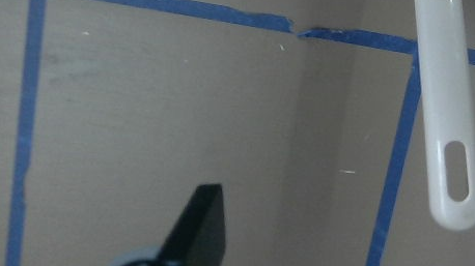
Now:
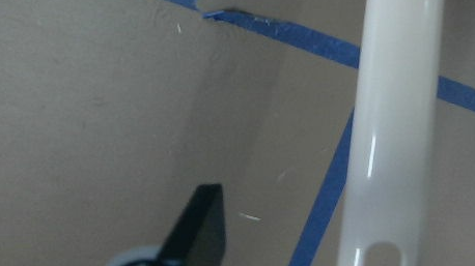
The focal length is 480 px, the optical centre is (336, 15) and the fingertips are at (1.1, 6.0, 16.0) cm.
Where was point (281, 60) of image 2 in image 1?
[353, 56]
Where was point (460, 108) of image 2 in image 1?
out of view
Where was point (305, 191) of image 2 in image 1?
[383, 146]
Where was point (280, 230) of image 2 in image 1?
[370, 177]
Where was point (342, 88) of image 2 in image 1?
[398, 68]
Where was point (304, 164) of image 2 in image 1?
[380, 126]
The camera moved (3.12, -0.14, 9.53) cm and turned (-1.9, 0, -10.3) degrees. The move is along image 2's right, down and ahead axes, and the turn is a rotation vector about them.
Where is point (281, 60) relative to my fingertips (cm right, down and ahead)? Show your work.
In image 1: (353, 56)
Lens distortion: small
With the camera's turn undone = (353, 56) rotated by (1.9, 0, 10.3) degrees = (347, 42)
Parallax in x = 347 - 281 = 66 px
Pixels from centre = 347 - 336 = 11 px
Depth = (focal length * move right - pixels from centre * move ahead) / parallax = (480 * 3.12 - 11 * 9.53) / 66 = (1497.6 - 104.83) / 66 = 1392.77 / 66 = 21.1 cm
Right of the camera = (x - centre x) * depth / focal length = (281 - 336) * 21.1 / 480 = -2.4 cm
Down from the camera = (y - centre y) * depth / focal length = (60 - 15) * 21.1 / 480 = 2.0 cm
Offset = (right, down, depth) - fingertips = (-2.4, 2.0, 21.1) - (1.1, 6.0, 16.0) = (-3.5, -4.0, 5.1) cm
Between the fingers? no
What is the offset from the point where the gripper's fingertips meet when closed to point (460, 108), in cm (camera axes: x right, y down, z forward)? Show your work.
In image 1: out of view, so can't triangulate
Depth by eye ~ 21.0 cm
Right of the camera = (x - centre x) * depth / focal length = (460 - 336) * 21.0 / 480 = 5.4 cm
Down from the camera = (y - centre y) * depth / focal length = (108 - 15) * 21.0 / 480 = 4.1 cm
Offset = (right, down, depth) - fingertips = (5.4, 4.1, 21.0) - (1.1, 6.0, 16.0) = (4.3, -1.9, 5.0) cm
Between the fingers? no
